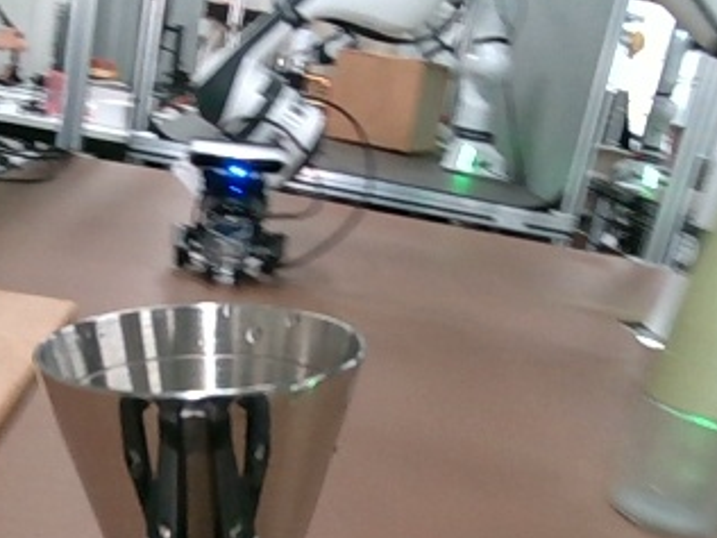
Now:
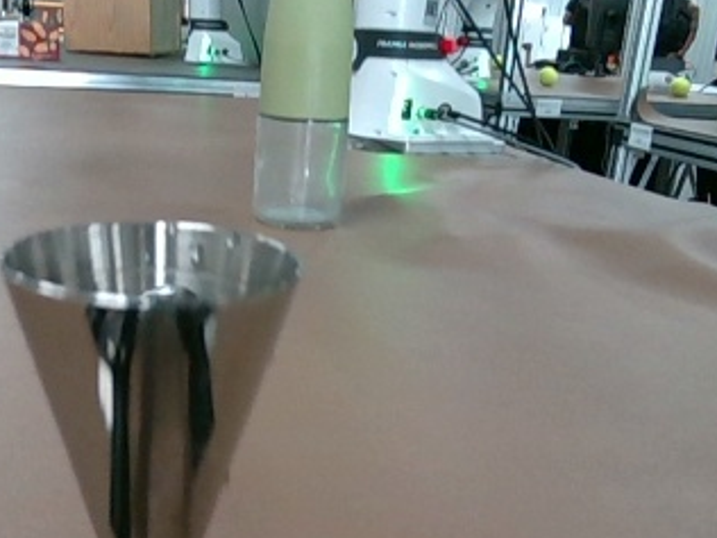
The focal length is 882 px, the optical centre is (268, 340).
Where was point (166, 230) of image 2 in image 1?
moved
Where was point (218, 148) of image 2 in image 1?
[525, 344]
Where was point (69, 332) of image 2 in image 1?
moved
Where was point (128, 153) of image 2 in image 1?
[430, 339]
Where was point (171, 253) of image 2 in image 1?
moved
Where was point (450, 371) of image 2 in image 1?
out of view
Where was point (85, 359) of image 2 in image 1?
moved
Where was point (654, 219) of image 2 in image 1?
out of view
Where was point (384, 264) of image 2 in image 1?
out of view
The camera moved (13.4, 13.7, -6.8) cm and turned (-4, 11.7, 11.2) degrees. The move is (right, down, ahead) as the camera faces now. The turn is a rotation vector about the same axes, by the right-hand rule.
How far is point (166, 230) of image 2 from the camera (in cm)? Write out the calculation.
In image 1: it moved, so can't triangulate
Depth by eye ≈ 15.1 cm
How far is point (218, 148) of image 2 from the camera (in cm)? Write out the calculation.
In image 1: (525, 344)
Lens distortion: small
Without the rotation = (525, 344) rotated by (4, -11.7, -11.2) degrees = (330, 252)
Shift in x = 330 - 218 = 112 px
Pixels from centre = 330 - 268 = 62 px
Depth = (focal length × move right - pixels from centre × move ahead) / shift = (882 × 13.4 - 62 × (-6.8)) / 112 = (11818.8 - (-421.6)) / 112 = 12240.4 / 112 = 109.3 cm
